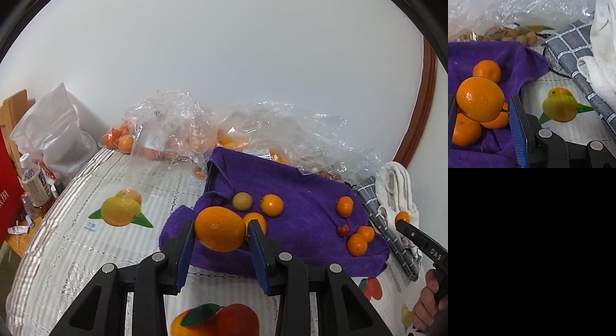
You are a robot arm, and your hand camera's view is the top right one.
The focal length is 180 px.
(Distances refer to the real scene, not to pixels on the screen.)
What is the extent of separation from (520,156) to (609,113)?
0.16m

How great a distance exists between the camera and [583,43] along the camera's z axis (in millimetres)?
293

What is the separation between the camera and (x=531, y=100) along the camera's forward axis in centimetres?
25.3

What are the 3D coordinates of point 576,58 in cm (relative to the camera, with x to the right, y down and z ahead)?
(7.2, -3.9, 27.5)

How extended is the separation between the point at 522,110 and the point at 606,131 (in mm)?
165

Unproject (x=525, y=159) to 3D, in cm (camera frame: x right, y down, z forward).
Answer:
(-0.1, 3.5, 7.6)

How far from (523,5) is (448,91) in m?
0.18

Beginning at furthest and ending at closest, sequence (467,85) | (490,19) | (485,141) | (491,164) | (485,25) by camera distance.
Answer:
(485,25) > (490,19) > (485,141) > (491,164) > (467,85)

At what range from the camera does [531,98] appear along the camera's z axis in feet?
0.84

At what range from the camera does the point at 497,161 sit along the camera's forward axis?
0.15 meters

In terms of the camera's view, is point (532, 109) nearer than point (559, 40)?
Yes

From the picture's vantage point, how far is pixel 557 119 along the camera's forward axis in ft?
0.76

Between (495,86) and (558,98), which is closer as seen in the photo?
(495,86)

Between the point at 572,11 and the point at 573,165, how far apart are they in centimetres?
21.9

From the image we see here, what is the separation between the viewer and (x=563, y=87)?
27.8 centimetres

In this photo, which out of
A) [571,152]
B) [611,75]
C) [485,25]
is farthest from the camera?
[485,25]

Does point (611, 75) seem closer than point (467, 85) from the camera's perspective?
No

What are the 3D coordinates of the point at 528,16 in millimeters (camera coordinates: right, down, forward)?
(-2, -113, 281)

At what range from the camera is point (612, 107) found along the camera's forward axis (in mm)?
210

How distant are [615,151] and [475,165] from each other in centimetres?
16.6

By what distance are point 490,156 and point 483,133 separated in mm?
49

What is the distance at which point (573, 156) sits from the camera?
79 millimetres

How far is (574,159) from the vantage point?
7.8 cm
